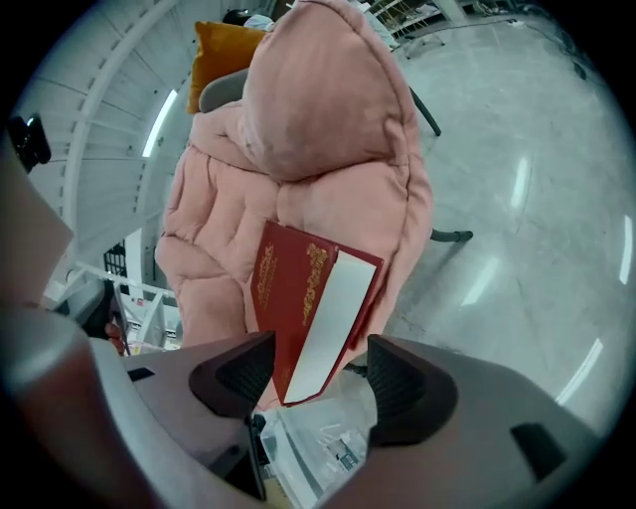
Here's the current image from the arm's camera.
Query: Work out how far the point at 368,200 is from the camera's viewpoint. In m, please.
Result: Roughly 0.129 meters from the viewpoint.
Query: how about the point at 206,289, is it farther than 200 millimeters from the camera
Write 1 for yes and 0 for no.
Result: 1
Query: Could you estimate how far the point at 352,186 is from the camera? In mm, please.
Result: Estimated at 137 millimeters.
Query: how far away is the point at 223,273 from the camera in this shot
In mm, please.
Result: About 481 millimeters.
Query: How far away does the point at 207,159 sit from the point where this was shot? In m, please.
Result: I'd say 0.419 meters.
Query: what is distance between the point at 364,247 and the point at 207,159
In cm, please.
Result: approx 64.5 centimeters
